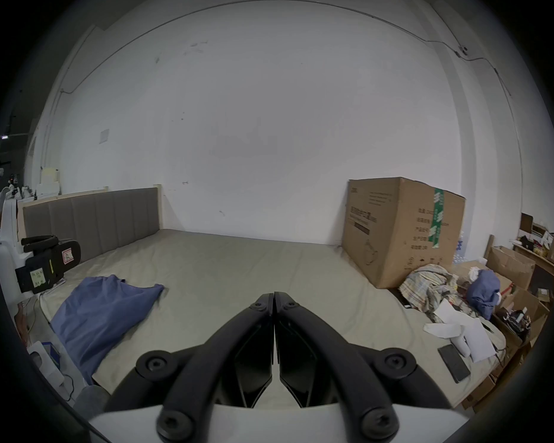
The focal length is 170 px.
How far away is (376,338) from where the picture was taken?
361 millimetres

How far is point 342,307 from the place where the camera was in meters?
0.521

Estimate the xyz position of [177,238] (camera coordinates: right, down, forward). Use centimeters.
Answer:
(-70.3, 12.0, 106.4)

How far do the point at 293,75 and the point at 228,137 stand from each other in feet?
2.322

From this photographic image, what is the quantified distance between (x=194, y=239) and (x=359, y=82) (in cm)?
174.2

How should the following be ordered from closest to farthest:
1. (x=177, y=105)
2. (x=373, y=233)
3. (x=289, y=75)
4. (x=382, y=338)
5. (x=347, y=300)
(x=382, y=338), (x=347, y=300), (x=373, y=233), (x=289, y=75), (x=177, y=105)

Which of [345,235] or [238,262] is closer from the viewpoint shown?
[238,262]

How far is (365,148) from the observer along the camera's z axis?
3.477 feet

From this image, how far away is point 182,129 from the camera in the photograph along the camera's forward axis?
3.641 ft

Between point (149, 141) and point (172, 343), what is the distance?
5.248 ft

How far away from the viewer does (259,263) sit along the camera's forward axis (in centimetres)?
82.9

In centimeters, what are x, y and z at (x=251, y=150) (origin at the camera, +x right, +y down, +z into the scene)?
(-18.5, -50.8, 112.8)

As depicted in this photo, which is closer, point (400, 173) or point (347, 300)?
point (347, 300)

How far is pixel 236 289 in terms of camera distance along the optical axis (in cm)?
59.9

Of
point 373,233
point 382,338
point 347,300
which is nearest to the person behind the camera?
point 382,338

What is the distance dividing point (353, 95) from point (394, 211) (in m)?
1.003

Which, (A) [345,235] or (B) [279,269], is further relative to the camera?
(A) [345,235]

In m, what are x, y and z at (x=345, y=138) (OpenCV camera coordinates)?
(0.493, -0.602, 1.059)

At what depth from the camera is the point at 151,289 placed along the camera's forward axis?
0.466 meters

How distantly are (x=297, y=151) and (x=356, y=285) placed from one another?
91.9cm

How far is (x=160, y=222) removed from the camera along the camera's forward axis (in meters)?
1.238

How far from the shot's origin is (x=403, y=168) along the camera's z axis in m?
1.055

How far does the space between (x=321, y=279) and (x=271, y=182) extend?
0.737 m
